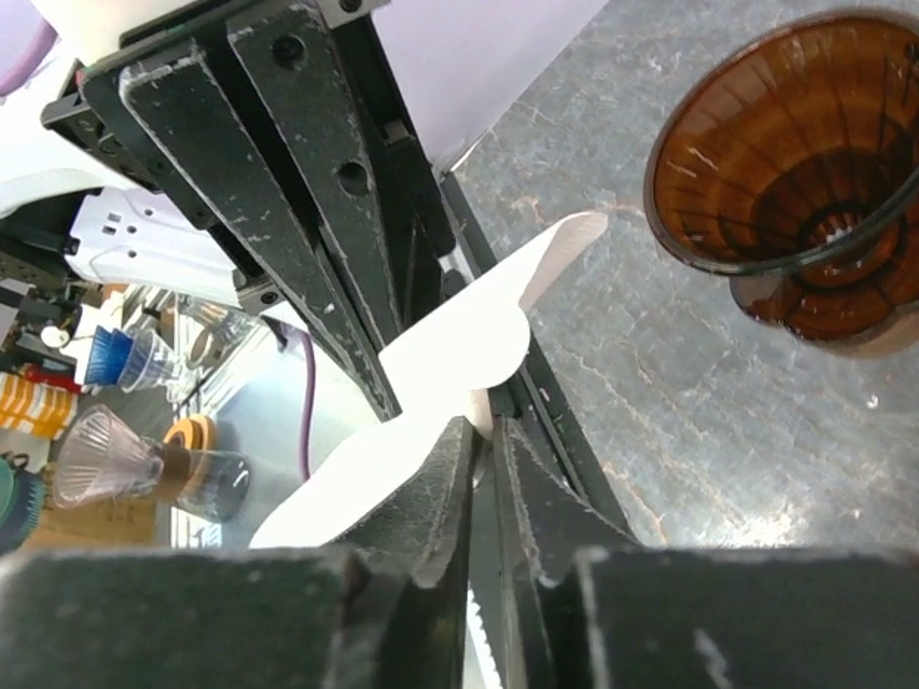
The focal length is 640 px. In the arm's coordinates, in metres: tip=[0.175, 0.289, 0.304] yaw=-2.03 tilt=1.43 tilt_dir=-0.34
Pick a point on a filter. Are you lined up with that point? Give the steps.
Filter: pixel (460, 347)
Spot straight below the gripper: (822, 582)
Error right in the picture ~ 0.003 m
Error up in the picture ~ 0.016 m
Picture right, in the arm's axes = (cos(yaw), sin(yaw)) = (cos(-2.03), sin(-2.03)) = (-0.443, -0.896)
Picture up, in the arm's axes = (-sin(yaw), cos(yaw)) = (0.896, -0.443)
Move = error right * picture right + error up * picture up = 0.003 * (-0.443, -0.896) + 0.016 * (0.896, -0.443) = (0.013, -0.010) m
New position = tip + move = (0.175, 0.289) + (0.013, -0.010) = (0.188, 0.279) m
Length of the move = sqrt(0.013**2 + (-0.010)**2) = 0.016 m
Lined up (within 0.02 m)? 0.016 < 0.02, so yes
